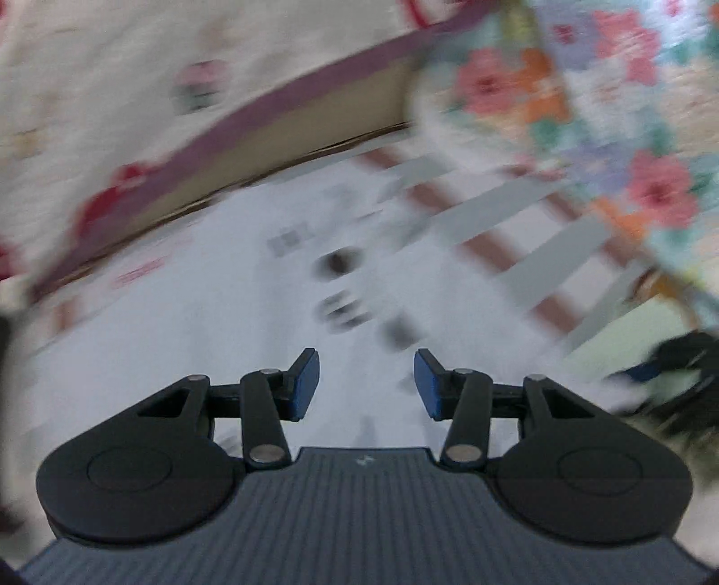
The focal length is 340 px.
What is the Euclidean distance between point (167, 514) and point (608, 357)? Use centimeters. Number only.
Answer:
48.0
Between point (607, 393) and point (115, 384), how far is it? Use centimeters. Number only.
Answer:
61.1
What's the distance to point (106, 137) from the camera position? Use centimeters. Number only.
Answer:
34.4
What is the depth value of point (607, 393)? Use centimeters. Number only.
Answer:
31.4
